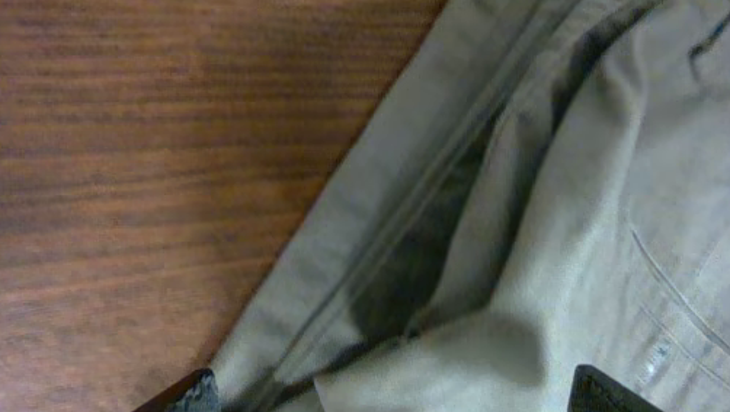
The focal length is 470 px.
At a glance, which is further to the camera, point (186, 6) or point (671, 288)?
point (671, 288)

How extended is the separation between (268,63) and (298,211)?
0.136 ft

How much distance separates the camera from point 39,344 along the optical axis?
0.12 m

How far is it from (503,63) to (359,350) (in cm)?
10.1

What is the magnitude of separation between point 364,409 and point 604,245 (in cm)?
11.0

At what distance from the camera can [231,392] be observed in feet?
0.46

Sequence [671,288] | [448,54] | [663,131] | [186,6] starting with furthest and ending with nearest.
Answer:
[671,288] → [663,131] → [448,54] → [186,6]

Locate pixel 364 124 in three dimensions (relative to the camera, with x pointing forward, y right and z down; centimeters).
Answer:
(14.1, 0.0, -2.4)

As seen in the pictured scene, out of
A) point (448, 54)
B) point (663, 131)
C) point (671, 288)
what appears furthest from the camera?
point (671, 288)

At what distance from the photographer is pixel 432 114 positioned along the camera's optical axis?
0.473ft

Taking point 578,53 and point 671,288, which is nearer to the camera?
point 578,53

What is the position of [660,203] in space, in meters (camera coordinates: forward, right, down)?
(0.185, 0.122, -0.001)

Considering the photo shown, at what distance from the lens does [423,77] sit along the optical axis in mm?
141

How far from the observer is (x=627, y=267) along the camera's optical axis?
186 millimetres

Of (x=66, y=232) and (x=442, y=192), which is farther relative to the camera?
(x=442, y=192)

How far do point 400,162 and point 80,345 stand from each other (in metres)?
0.10

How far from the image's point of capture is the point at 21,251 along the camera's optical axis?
0.12 metres

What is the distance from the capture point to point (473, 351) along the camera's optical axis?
145 mm

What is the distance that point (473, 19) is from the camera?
142 mm

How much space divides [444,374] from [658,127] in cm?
12.4

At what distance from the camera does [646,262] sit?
18.9 centimetres

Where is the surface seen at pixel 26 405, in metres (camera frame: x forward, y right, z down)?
(0.126, -0.087, 0.052)
